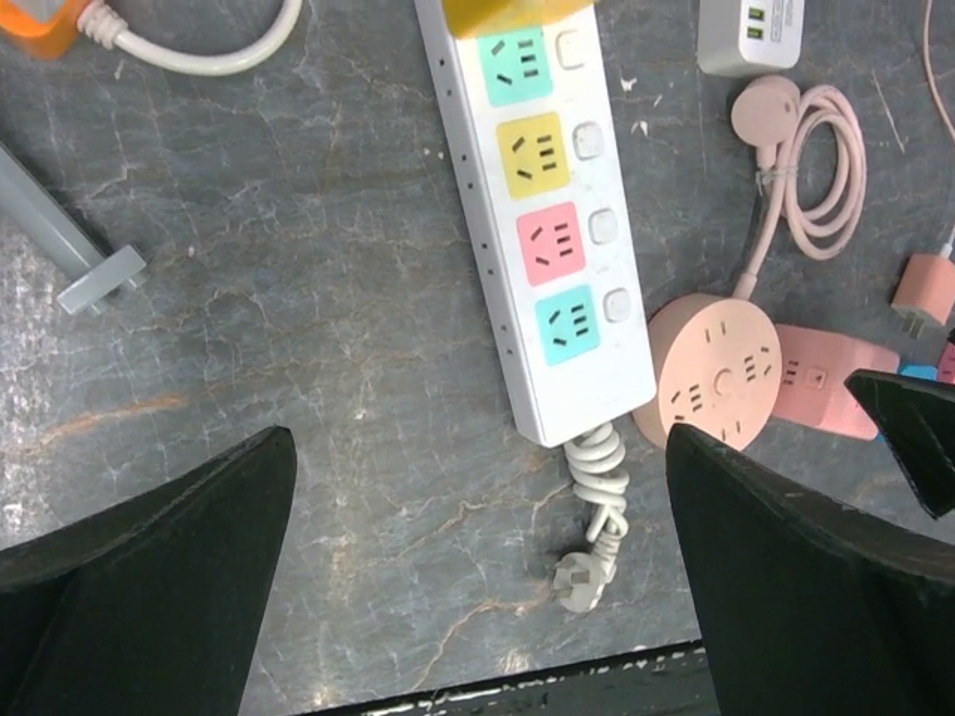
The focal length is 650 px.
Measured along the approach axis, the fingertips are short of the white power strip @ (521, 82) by 20.0 centimeters.
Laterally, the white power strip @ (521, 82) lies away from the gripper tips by 1.9 centimeters right.
